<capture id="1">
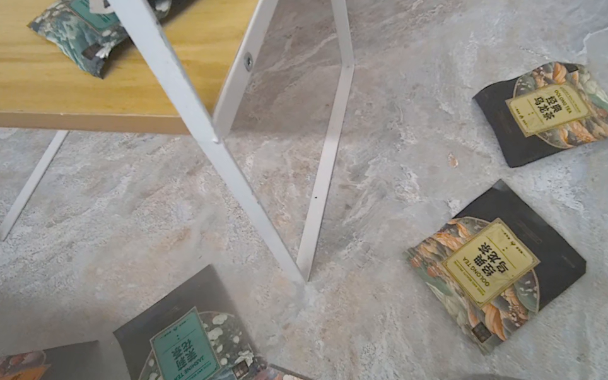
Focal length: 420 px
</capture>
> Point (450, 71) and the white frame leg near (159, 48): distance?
About 29.1cm.
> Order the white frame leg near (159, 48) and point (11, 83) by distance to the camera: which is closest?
The white frame leg near (159, 48).
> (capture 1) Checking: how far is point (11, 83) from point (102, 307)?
About 17.9cm.
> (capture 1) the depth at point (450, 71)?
About 36.4cm.
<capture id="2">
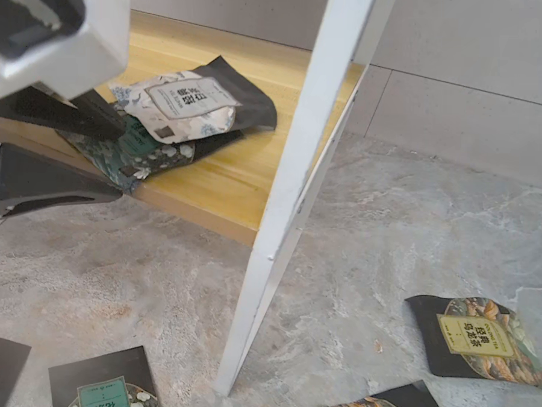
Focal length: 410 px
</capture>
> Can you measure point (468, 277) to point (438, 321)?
About 7.5cm.
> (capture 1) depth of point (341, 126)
About 36.4cm.
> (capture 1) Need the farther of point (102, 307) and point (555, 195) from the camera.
Point (102, 307).
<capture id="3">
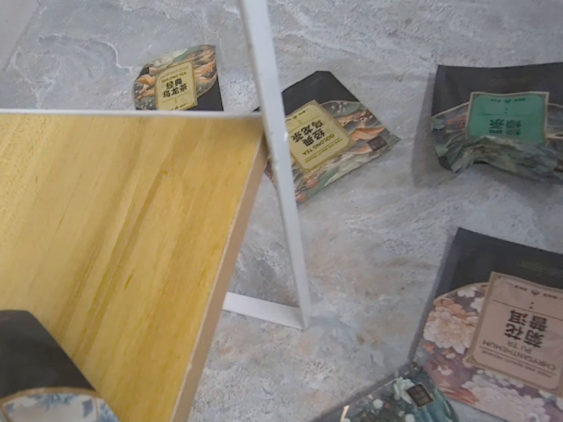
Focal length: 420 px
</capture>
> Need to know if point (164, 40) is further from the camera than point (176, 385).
Yes.
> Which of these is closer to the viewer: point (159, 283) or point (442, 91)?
Point (159, 283).
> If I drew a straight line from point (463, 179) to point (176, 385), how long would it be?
About 24.7cm.
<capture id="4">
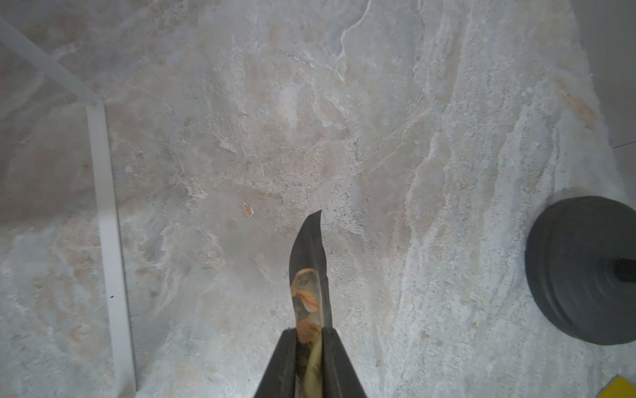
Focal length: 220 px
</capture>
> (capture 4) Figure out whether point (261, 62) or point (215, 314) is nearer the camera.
Point (215, 314).
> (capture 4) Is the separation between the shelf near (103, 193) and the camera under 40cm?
Yes.
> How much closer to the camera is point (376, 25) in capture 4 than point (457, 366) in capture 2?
16.7cm.
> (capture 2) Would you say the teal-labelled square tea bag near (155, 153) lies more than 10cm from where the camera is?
Yes.
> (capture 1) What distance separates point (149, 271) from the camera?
About 34.4cm.
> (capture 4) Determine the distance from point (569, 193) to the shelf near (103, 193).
About 38.9cm.
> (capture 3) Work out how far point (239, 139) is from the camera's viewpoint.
About 13.1cm.
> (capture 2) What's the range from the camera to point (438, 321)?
About 39.8cm.
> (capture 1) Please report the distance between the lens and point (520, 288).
About 25.6cm.
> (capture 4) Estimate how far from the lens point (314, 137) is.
About 18.6cm.
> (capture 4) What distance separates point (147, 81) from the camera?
About 18.0cm.
